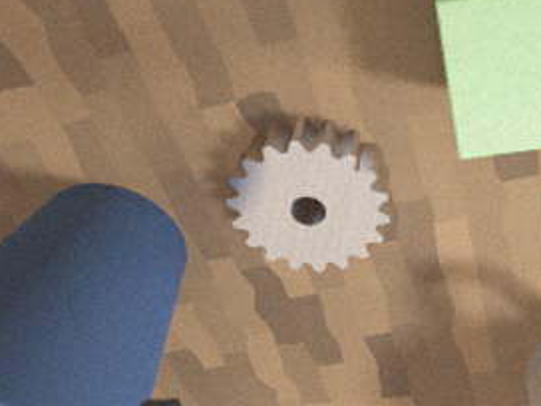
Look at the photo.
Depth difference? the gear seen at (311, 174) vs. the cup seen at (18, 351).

Close to 2.9 cm.

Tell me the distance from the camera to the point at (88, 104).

Around 21.3 cm.

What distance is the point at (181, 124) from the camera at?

21.0 cm from the camera.

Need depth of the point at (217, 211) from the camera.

Maybe 23.0 cm.

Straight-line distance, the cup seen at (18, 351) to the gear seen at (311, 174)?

Roughly 9.0 cm.

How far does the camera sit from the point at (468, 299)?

About 23.2 cm.

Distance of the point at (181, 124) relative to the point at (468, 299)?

Close to 12.4 cm.

